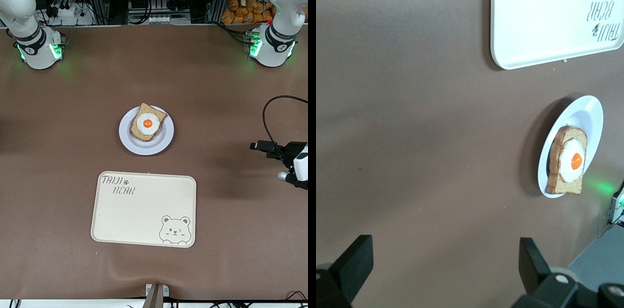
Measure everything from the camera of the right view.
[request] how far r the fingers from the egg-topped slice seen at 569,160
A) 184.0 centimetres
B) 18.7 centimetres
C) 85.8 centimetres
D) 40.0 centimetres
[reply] D
